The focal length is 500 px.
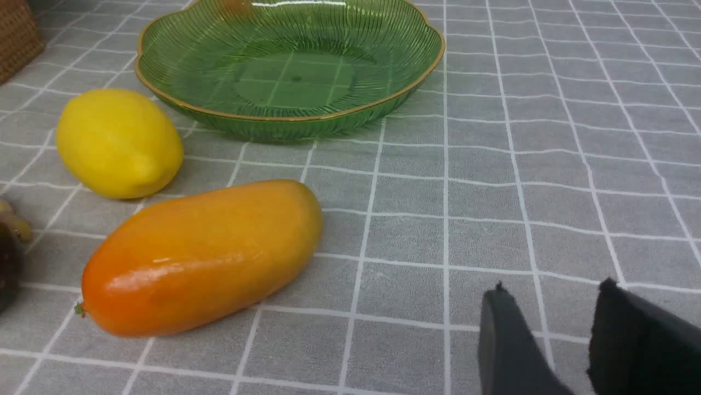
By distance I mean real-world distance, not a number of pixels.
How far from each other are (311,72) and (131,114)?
0.187 m

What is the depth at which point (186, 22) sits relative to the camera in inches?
17.34

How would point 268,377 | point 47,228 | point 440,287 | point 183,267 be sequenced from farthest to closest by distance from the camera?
point 47,228
point 440,287
point 268,377
point 183,267

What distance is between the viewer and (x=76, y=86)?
42.2cm

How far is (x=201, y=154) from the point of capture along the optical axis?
0.354 m

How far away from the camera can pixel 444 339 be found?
248 millimetres

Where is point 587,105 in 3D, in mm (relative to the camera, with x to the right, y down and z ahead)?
(186, -83, 410)

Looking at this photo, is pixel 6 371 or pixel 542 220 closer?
pixel 6 371

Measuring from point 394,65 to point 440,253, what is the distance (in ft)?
0.709

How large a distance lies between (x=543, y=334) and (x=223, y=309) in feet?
0.515

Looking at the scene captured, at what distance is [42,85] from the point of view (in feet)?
1.387

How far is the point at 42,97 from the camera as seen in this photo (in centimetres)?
40.9

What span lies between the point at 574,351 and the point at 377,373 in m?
0.097

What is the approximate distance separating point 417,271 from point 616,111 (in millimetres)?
242

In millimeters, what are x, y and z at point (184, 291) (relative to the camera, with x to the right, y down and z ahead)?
(-75, 36, 212)

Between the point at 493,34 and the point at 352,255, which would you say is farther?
the point at 493,34

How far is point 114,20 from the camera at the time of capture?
1.706 feet

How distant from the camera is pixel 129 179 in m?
0.289

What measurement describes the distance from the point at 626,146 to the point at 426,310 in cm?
21.8

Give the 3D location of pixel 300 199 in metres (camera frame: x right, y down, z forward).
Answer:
(-0.032, -0.004, 0.258)

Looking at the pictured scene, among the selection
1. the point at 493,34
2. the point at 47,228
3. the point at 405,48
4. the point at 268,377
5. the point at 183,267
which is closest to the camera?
the point at 183,267

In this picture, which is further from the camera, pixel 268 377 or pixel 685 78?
pixel 685 78

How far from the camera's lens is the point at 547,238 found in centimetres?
29.9
